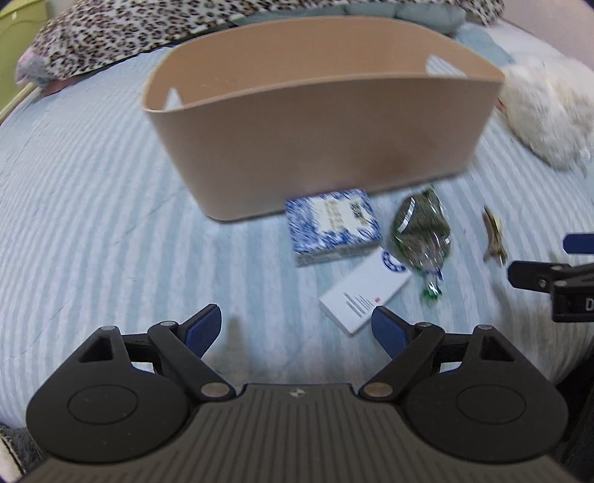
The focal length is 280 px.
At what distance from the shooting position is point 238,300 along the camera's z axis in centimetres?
18.4

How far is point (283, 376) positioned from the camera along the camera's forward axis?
158 mm

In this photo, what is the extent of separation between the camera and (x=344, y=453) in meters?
0.041

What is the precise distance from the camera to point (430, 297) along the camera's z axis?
178mm

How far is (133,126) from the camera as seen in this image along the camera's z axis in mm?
313

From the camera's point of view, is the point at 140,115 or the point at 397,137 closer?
the point at 397,137

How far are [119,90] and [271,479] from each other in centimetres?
60.8

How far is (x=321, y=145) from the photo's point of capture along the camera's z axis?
0.166m

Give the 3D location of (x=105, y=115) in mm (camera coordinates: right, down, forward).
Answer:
(-323, -212, 346)

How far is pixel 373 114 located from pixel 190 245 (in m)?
0.164

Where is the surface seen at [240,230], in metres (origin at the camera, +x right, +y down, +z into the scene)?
(-0.046, -0.010, 0.216)

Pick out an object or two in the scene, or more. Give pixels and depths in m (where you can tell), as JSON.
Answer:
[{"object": "small brown-and-cream hair clip", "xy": [493, 237], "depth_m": 0.197}, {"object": "green foil packet", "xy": [421, 230], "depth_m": 0.185}, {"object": "fluffy white plush", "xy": [546, 108]}, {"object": "flat white box", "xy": [366, 297], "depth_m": 0.169}, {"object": "blue-and-white patterned box", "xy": [332, 226], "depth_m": 0.190}, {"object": "tan plastic bin", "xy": [319, 123], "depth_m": 0.151}]

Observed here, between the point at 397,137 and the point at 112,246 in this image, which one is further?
the point at 112,246

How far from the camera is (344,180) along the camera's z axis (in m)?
0.202

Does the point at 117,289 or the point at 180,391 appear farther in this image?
the point at 117,289

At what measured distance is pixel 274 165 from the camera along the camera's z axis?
0.571 ft

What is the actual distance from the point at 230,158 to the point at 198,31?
0.616 m

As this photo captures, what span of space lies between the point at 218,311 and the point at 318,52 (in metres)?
0.305
